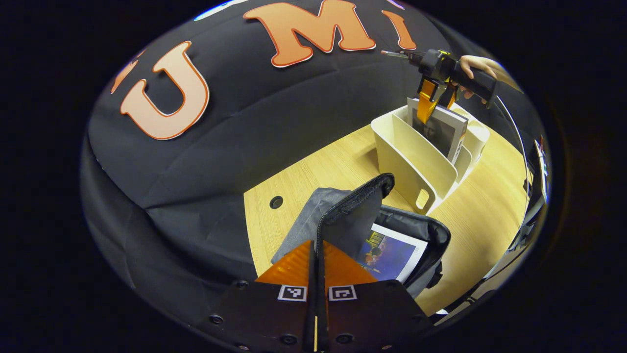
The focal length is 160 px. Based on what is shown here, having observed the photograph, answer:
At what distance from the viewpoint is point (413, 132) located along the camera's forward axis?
31.3cm

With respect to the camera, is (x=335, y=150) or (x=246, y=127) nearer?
(x=246, y=127)

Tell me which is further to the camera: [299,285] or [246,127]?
[246,127]

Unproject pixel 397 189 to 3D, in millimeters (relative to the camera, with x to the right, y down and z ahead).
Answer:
(248, 29, 410)

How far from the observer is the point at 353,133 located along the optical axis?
62.6cm

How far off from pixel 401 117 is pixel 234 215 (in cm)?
86.1

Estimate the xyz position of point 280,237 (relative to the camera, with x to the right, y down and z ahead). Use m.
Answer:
(-0.104, 0.211, 0.474)

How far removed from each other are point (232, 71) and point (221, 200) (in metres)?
0.611

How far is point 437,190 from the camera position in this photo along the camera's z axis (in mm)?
331

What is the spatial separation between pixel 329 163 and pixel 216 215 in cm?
63.3

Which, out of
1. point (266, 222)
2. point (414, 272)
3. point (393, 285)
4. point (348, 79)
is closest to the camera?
point (393, 285)

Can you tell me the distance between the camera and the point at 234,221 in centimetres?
70.8

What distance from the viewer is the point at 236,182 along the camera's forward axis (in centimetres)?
60.4

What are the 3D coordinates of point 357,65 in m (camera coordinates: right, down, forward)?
(0.147, -0.424, 0.362)

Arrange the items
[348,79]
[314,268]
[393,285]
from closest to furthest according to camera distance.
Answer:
[393,285], [314,268], [348,79]

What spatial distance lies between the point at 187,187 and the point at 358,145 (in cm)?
72.8

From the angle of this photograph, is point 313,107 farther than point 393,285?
Yes

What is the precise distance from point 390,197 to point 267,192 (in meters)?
0.465

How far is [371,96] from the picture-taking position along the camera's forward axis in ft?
1.596

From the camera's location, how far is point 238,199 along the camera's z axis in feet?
2.250

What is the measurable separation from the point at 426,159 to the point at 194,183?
79.5 cm

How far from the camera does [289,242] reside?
1.336 feet

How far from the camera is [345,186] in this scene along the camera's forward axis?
50.5cm
